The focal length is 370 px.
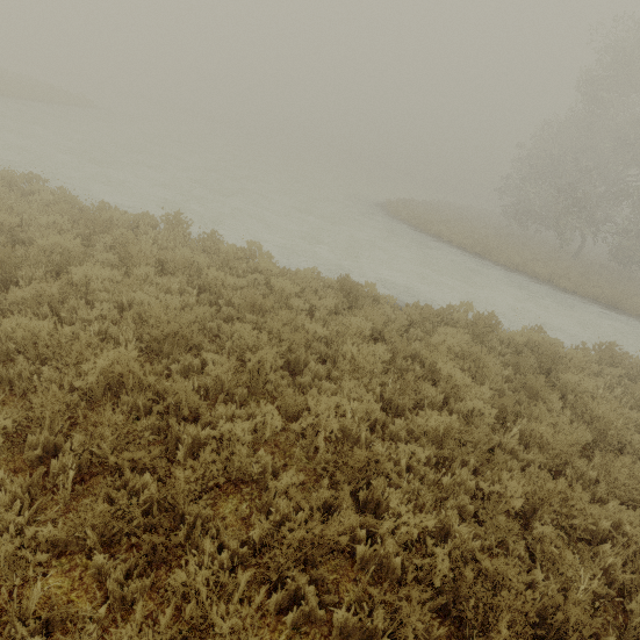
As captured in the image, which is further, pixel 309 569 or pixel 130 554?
pixel 309 569

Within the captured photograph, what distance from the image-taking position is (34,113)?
23.1 metres

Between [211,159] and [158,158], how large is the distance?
5.96m

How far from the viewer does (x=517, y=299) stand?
15.1 m

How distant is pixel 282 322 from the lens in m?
6.66

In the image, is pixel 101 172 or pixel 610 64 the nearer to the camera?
pixel 101 172

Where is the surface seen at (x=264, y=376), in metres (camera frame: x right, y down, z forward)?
(-0.77, 0.80, 5.34)

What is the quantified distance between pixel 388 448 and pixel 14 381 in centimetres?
457

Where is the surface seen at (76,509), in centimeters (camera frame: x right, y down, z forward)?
(-217, 169, 349)

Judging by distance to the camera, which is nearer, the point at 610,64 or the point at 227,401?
the point at 227,401

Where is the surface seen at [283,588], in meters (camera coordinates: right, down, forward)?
(-0.30, 2.33, 3.30)

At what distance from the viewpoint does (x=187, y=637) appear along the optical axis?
275 cm

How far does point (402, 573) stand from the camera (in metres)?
3.63

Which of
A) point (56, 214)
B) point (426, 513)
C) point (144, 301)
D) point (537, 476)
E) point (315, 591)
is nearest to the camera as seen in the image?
point (315, 591)

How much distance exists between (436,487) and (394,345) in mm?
2678

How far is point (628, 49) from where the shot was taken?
21985 millimetres

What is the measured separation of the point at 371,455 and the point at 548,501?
7.50 feet

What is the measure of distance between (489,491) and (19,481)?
4883 millimetres

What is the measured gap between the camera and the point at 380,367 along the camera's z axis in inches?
232

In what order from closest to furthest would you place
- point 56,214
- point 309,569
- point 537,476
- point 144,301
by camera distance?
point 309,569 → point 537,476 → point 144,301 → point 56,214

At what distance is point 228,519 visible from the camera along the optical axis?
373cm

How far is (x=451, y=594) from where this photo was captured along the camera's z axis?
3.34m
